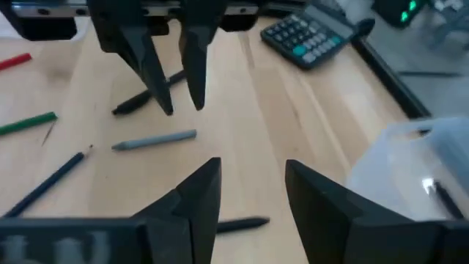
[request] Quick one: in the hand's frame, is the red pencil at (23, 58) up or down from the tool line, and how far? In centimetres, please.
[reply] 3.8 cm up
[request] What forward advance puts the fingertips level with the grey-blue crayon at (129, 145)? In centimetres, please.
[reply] 13.2 cm
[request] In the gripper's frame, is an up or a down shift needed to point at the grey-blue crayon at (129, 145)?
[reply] down
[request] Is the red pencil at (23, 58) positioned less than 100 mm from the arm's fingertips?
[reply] no
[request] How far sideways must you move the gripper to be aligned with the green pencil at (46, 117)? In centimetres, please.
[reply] 21.1 cm left
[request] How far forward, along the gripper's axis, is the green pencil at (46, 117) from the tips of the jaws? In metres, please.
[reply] 0.144 m
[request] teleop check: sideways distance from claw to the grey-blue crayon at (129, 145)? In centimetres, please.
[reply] 12.1 cm left
